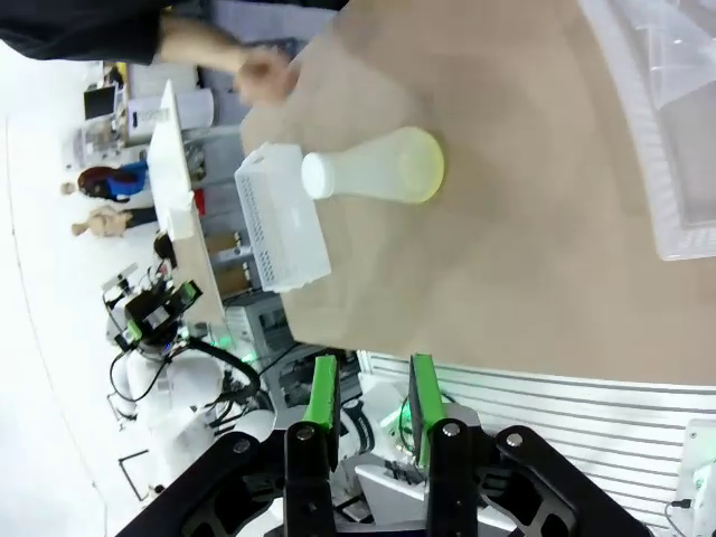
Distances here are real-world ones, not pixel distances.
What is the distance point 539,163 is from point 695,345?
0.25 meters

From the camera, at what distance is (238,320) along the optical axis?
1.89 metres

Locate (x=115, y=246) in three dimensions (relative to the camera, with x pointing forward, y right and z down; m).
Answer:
(3.848, -2.625, -0.295)

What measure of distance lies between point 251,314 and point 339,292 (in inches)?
44.34

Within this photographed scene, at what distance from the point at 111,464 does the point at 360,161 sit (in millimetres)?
4589

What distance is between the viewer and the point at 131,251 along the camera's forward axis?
396.6cm

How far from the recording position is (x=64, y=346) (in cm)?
337.6

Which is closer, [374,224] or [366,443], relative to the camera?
[374,224]

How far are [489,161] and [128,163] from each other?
14.917ft

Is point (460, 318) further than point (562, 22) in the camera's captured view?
Yes

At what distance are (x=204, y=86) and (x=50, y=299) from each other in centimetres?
271.8

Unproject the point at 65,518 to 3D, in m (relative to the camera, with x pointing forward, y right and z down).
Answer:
(2.982, -3.197, 2.660)

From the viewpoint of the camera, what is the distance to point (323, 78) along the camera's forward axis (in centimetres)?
66.4

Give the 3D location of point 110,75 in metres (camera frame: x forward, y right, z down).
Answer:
(3.355, -2.622, -2.089)

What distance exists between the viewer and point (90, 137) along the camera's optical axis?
363.2 centimetres

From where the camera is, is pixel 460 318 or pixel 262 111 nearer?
pixel 460 318

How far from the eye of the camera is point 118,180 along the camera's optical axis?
344.4 centimetres

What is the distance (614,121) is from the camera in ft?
1.03

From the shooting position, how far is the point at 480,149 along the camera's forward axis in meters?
0.45

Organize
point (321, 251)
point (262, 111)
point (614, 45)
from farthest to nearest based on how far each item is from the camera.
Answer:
point (262, 111), point (321, 251), point (614, 45)

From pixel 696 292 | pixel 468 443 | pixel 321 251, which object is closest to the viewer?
pixel 468 443

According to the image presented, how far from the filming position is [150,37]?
557 mm

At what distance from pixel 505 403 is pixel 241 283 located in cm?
327.8
